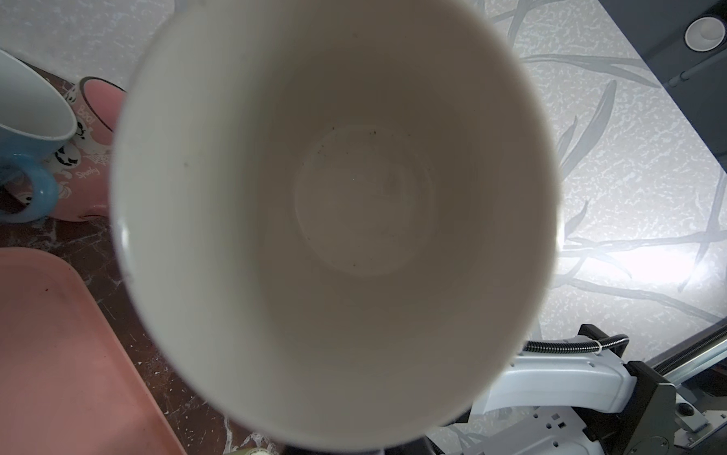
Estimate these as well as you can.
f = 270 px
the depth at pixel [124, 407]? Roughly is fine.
0.24m
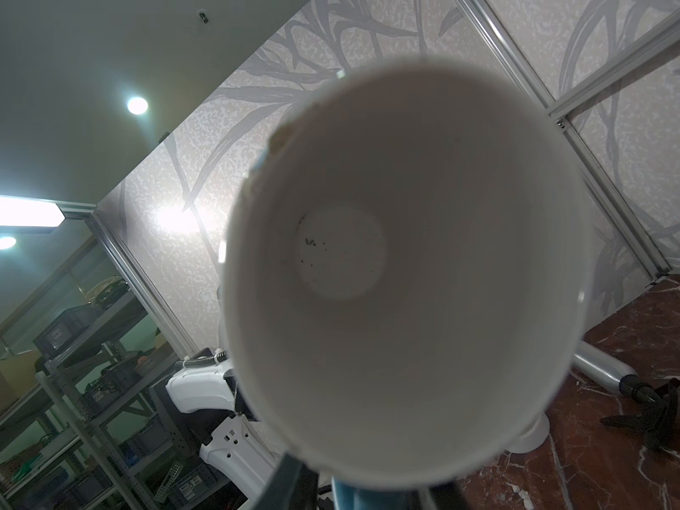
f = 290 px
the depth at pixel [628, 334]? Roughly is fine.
0.49m
